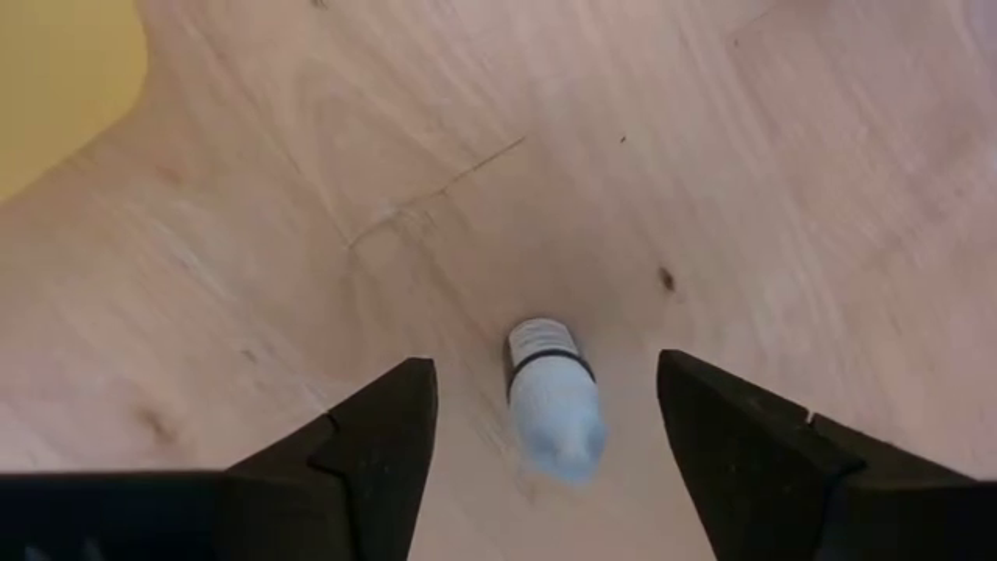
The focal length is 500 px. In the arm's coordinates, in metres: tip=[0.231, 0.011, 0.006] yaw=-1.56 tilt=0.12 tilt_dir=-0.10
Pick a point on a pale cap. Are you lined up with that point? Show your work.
Pale cap: at (553, 398)
Going straight down, the gripper lands at: (549, 368)
Gap right in the picture ≈ -0.002 m
Gap up in the picture ≈ 0.005 m (as if seen from straight overhead; perspective puts the point's pixel below the landing spot)
Picture right, in the arm's axes = (cos(yaw), sin(yaw)) = (cos(-1.56), sin(-1.56)) = (0.011, -1.000)
Picture up, in the arm's axes = (-sin(yaw), cos(yaw)) = (1.000, 0.011)
Move = gap right × picture right + gap up × picture up = -0.002 × (0.011, -1.000) + 0.005 × (1.000, 0.011) = (0.005, 0.002) m
Target = tip + move = (0.231, 0.011) + (0.005, 0.002) = (0.236, 0.013) m
Distance to move = √(0.005² + 0.002²) = 0.005 m
Lined up (within 0.02 m)? 0.005 < 0.02, so yes
